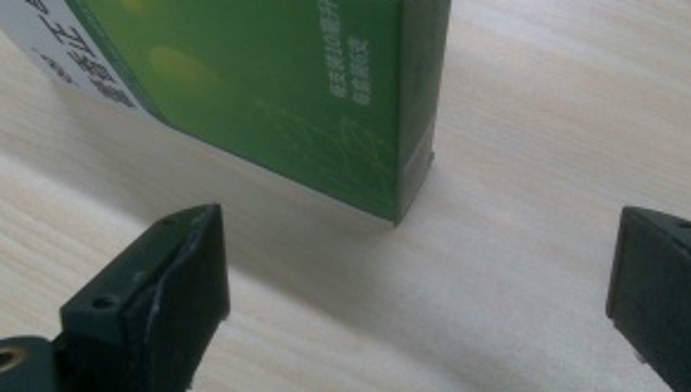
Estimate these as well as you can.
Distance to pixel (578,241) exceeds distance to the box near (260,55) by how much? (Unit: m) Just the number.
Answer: 0.047
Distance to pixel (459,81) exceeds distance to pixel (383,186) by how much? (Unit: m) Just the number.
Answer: 0.050
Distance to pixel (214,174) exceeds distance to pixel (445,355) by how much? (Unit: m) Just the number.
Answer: 0.029
